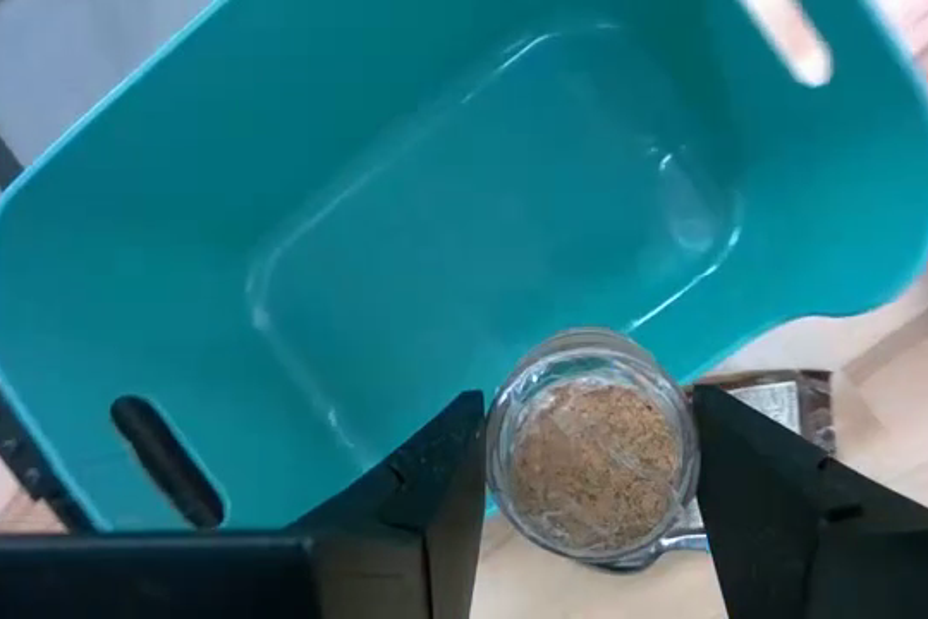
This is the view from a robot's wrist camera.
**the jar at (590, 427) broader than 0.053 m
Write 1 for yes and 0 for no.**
0

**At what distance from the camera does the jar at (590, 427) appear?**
3.6 in

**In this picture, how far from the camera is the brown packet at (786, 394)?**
10.4 in

